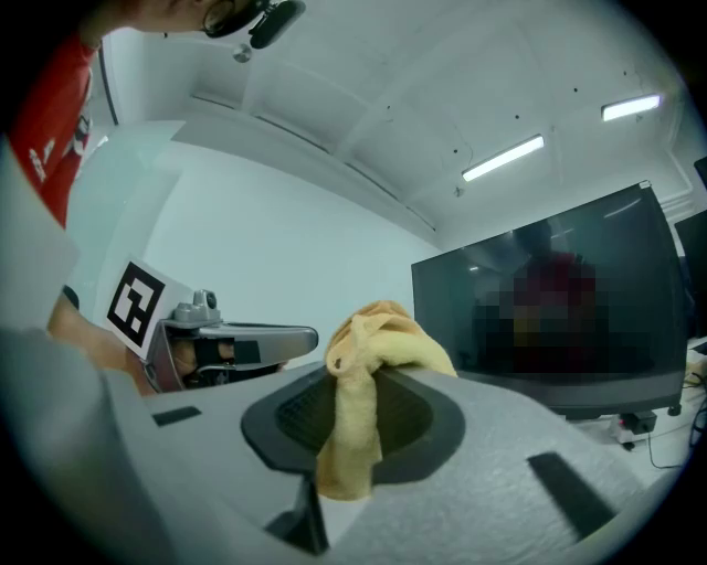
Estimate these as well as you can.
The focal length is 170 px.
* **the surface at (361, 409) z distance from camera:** 8.7 cm.
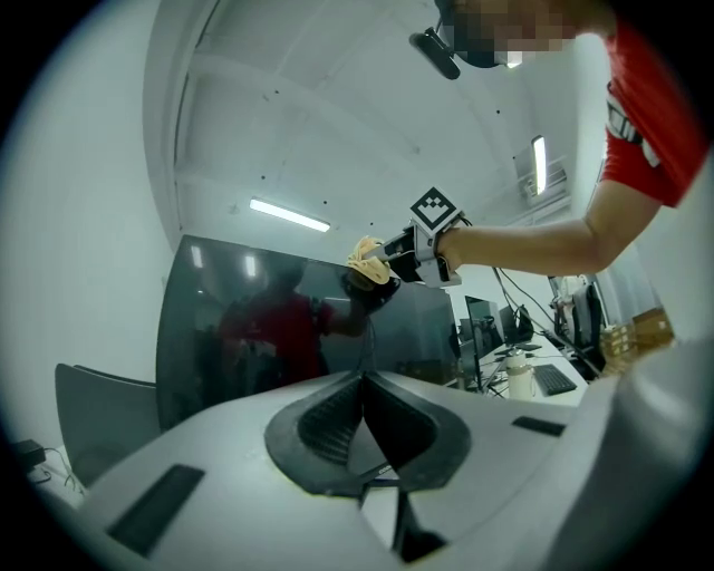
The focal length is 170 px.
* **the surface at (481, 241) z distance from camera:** 21.7 cm.
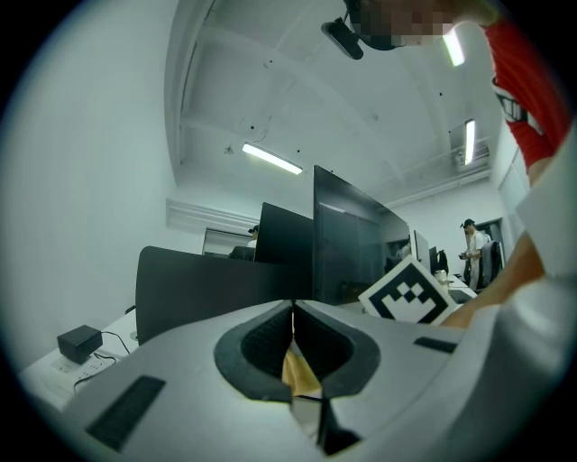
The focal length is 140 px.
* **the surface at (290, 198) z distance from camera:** 419.9 cm.
